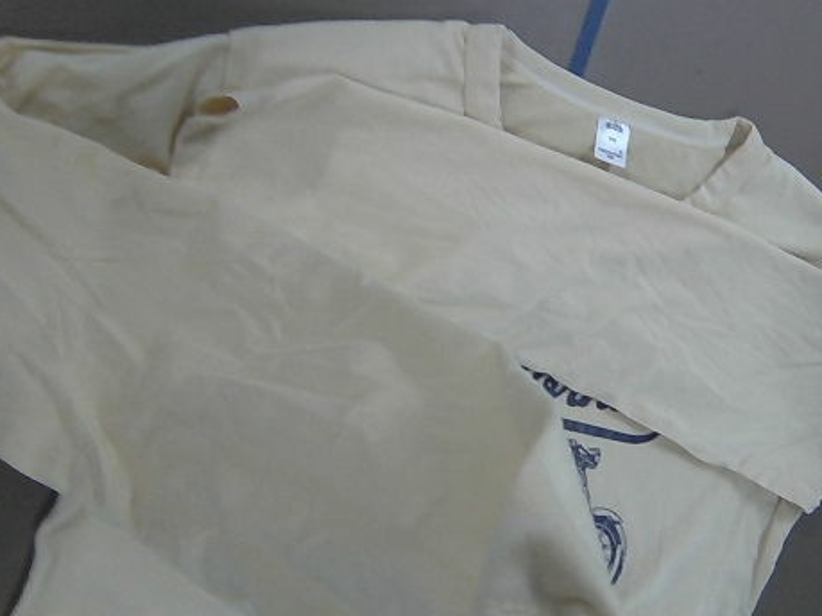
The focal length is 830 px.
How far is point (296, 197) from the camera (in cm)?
39.5
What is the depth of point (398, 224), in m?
0.414
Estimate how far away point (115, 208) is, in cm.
32.7
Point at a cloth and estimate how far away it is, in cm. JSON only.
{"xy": [711, 330], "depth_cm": 50.1}
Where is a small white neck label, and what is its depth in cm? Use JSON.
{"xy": [613, 136], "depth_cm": 46.6}
